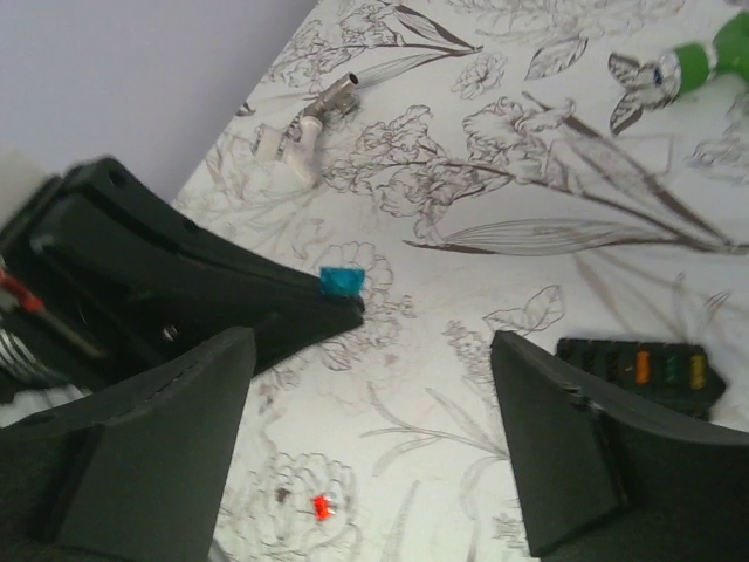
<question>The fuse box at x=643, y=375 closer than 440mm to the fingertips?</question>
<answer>Yes.</answer>
